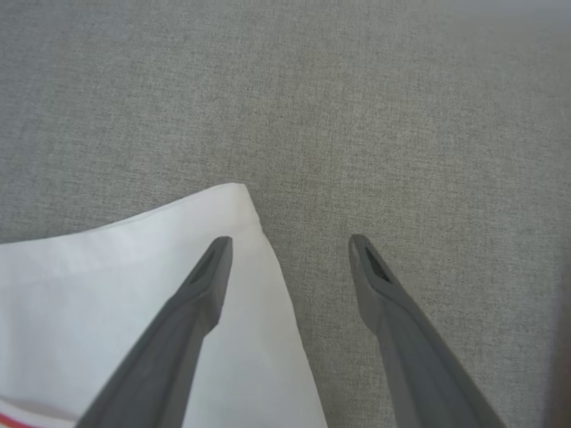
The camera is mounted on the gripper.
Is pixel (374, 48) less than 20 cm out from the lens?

yes

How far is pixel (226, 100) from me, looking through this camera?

Roughly 14.5 cm from the viewpoint.

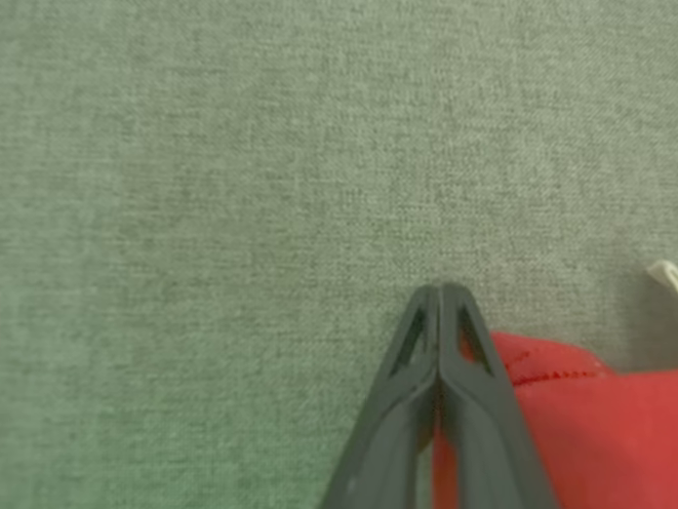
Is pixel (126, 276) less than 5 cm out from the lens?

no

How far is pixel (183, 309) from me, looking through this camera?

Roughly 9.9 cm from the viewpoint.

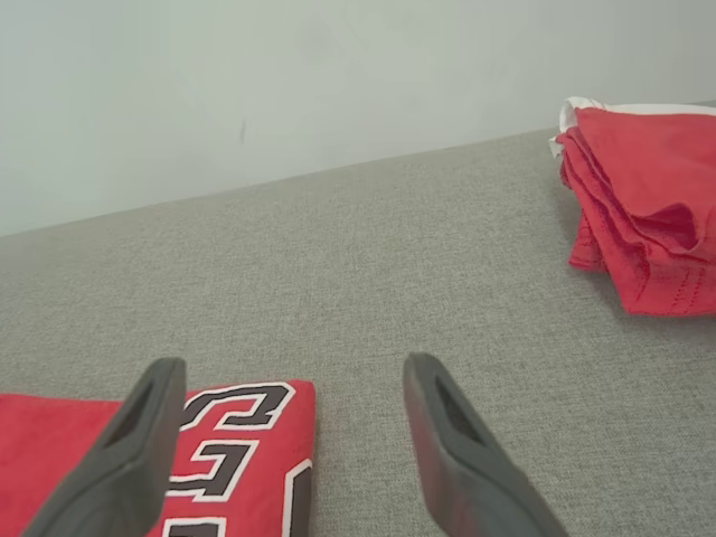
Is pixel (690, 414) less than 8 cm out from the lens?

no

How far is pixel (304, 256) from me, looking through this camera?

Roughly 32.9 cm from the viewpoint.

